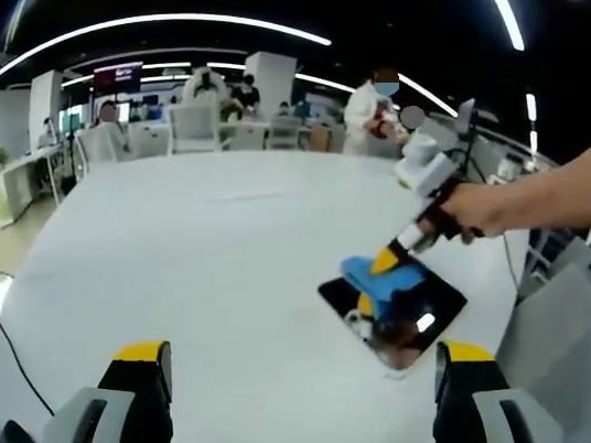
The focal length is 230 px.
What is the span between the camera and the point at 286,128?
3389 millimetres

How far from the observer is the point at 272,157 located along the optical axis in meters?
1.070

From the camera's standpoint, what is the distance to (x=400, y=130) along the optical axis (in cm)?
147.6

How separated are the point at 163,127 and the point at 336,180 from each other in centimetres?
240.0

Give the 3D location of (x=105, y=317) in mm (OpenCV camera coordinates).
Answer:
(-236, 112, 197)

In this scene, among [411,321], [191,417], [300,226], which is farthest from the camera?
[300,226]

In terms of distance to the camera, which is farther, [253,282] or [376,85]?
[376,85]

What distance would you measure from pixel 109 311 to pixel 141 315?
51 millimetres

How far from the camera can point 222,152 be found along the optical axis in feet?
3.425

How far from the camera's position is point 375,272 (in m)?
0.306

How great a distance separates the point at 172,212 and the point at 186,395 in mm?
395

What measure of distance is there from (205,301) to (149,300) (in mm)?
78

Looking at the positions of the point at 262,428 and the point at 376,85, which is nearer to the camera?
the point at 262,428

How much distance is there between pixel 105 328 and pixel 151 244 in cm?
18.7

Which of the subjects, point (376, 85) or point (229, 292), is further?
point (376, 85)

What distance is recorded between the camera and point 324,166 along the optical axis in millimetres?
1028

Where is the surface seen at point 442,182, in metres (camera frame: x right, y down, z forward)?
(0.182, -0.052, 0.247)

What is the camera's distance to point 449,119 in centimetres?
476.7

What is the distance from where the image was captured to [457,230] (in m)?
0.238

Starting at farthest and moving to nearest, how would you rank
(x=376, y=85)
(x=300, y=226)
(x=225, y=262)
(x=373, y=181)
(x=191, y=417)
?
(x=376, y=85), (x=373, y=181), (x=300, y=226), (x=225, y=262), (x=191, y=417)

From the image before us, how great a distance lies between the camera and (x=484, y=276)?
393 mm

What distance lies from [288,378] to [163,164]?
883mm

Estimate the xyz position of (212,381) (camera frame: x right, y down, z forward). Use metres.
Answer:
(-0.079, 0.148, 0.171)
